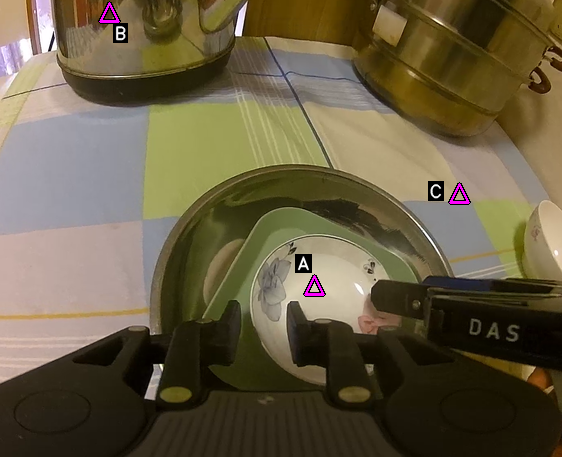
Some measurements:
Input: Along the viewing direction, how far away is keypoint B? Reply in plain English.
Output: About 19.1cm.
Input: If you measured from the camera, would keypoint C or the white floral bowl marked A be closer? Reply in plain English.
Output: It looks like the white floral bowl marked A is nearer.
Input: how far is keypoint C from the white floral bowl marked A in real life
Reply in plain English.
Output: Approximately 23.4cm.
